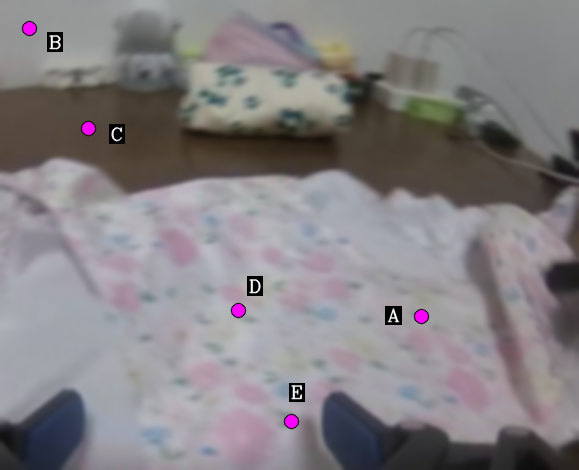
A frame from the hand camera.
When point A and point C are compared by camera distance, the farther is point C.
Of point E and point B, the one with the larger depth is point B.
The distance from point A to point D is 10 cm.
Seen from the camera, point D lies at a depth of 24 cm.
